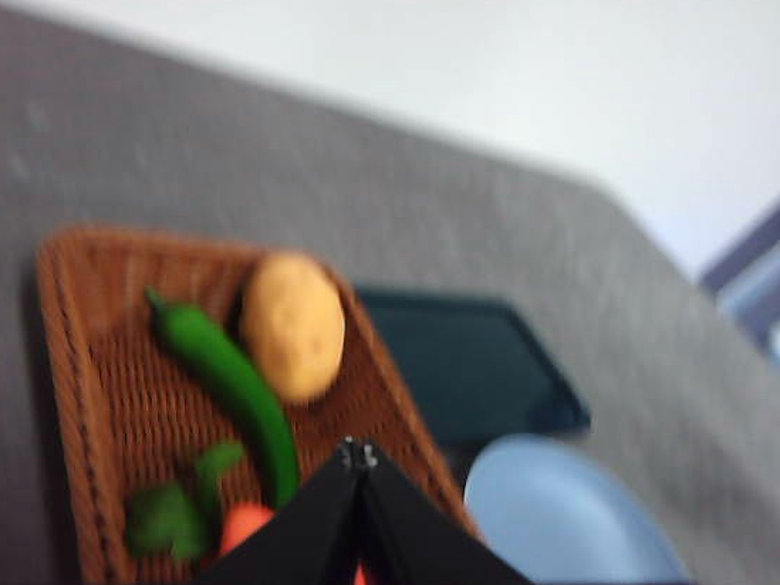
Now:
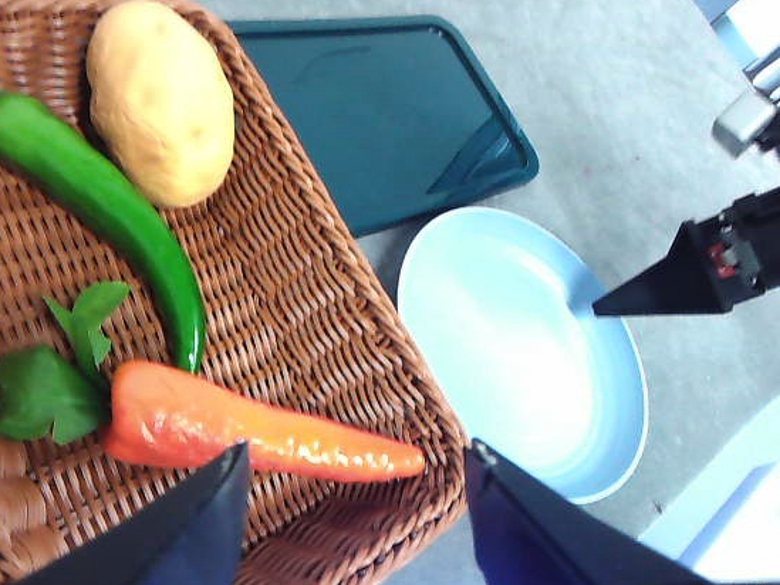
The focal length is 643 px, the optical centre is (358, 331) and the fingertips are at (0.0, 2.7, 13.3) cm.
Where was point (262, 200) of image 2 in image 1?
[358, 406]
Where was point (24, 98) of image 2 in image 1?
[194, 310]
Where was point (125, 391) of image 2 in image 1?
[233, 526]
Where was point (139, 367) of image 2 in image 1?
[248, 507]
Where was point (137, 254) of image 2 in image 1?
[253, 428]
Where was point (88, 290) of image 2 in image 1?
[212, 448]
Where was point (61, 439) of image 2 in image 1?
[178, 556]
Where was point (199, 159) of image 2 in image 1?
[314, 367]
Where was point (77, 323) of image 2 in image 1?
[205, 468]
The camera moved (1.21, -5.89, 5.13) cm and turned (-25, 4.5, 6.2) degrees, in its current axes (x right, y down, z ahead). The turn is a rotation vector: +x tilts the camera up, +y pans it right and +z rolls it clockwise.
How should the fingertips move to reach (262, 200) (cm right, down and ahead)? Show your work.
Match in image 1: (358, 406)
Lens distortion: small
Corrected for the turn = (358, 406) rotated by (25, -4.5, -6.2) degrees = (298, 120)
Disparity in y = 120 - 200 = -80 px
Pixels from centre = 120 - 331 = -211 px
Depth = (focal length · move down - pixels from centre · move ahead) / disparity = (643 · (-5.89) - (-211) · 5.13) / (-80) = (-3787.27 - (-1082.43)) / (-80) = -2704.84 / (-80) = 33.8 cm
Right of the camera = (x - centre x) · depth / focal length = (262 - 358) · 33.8 / 643 = -5.0 cm
Down from the camera = (y - centre y) · depth / focal length = (200 - 331) · 33.8 / 643 = -6.9 cm
From the fingertips = (right, down, depth) - fingertips = (-5.0, -6.9, 33.8) - (0.0, 2.7, 13.3) = (-5.0, -9.6, 20.5) cm
Between the fingers? no
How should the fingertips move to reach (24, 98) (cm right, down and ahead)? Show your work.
Match in image 1: (194, 310)
Lens distortion: small
Corrected for the turn = (194, 310) rotated by (25, -4.5, -6.2) degrees = (98, 26)
Disparity in x = 98 - 24 = 74 px
Pixels from centre = 98 - 358 = -260 px
Depth = (focal length · move right - pixels from centre · move ahead) / disparity = (643 · 1.21 - (-260) · 5.13) / 74 = (778.03 - (-1333.8)) / 74 = 2111.83 / 74 = 28.5 cm
Right of the camera = (x - centre x) · depth / focal length = (24 - 358) · 28.5 / 643 = -14.8 cm
Down from the camera = (y - centre y) · depth / focal length = (98 - 331) · 28.5 / 643 = -10.3 cm
From the fingertips = (right, down, depth) - fingertips = (-14.8, -10.3, 28.5) - (0.0, 2.7, 13.3) = (-14.8, -13.0, 15.2) cm
Between the fingers? no
